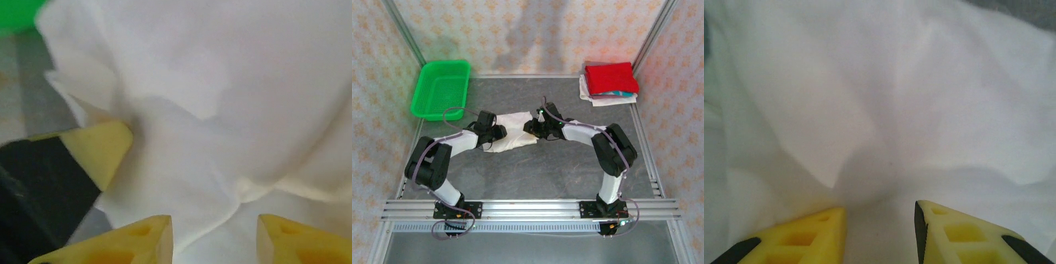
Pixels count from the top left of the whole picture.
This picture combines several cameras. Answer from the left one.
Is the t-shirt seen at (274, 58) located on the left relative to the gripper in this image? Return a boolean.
false

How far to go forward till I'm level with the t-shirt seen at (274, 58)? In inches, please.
about 2.6 inches

